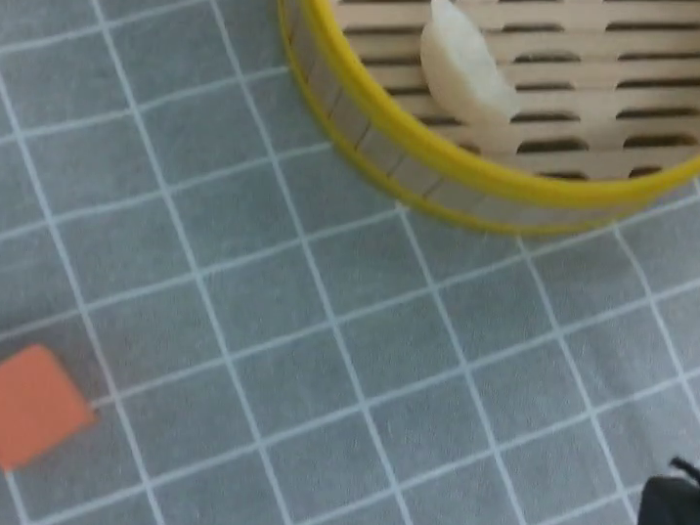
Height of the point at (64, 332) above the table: 0.0 cm
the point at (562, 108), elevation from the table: 3.0 cm
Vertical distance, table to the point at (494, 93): 3.4 cm
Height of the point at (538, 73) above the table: 3.0 cm
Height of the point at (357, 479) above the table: 0.0 cm
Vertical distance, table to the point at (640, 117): 3.4 cm
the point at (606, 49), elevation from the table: 3.2 cm
